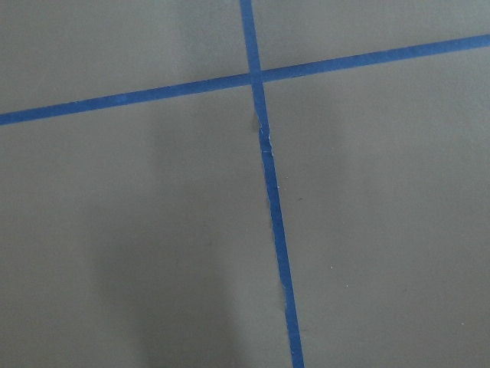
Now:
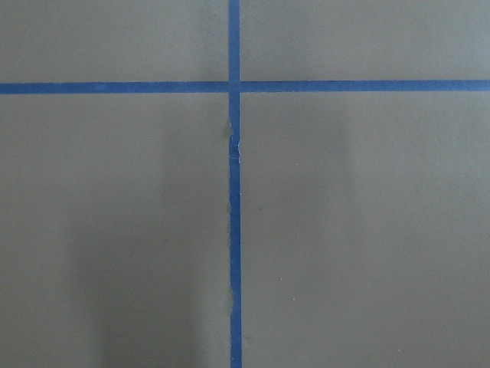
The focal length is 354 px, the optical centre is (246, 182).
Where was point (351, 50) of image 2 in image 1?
[373, 19]
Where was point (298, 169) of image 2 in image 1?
[334, 152]
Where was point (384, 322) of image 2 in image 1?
[444, 297]
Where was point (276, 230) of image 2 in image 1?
[319, 219]
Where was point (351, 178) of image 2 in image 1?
[390, 154]
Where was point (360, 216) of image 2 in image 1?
[406, 193]
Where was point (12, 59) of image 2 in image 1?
[30, 84]
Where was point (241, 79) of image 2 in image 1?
[262, 68]
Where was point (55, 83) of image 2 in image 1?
[76, 102]
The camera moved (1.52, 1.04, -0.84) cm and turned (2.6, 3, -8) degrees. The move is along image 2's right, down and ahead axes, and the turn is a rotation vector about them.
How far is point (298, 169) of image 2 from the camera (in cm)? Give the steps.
Match in image 1: (334, 152)
Lens distortion: small
Corrected for the turn = (334, 152) rotated by (-2.6, -3, 8) degrees = (317, 179)
Shift in x = 317 - 298 = 19 px
Pixels from centre = 317 - 246 = 71 px
Depth = (focal length * move right - pixels from centre * move ahead) / shift = (354 * 1.52 - 71 * (-0.84)) / 19 = (538.08 - (-59.64)) / 19 = 597.72 / 19 = 31.5 cm
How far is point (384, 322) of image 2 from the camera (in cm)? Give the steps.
Match in image 1: (444, 297)
Lens distortion: small
Corrected for the turn = (444, 297) rotated by (-2.6, -3, 8) degrees = (405, 337)
Shift in x = 405 - 384 = 21 px
Pixels from centre = 405 - 246 = 159 px
Depth = (focal length * move right - pixels from centre * move ahead) / shift = (354 * 1.52 - 159 * (-0.84)) / 21 = (538.08 - (-133.56)) / 21 = 671.64 / 21 = 32.0 cm
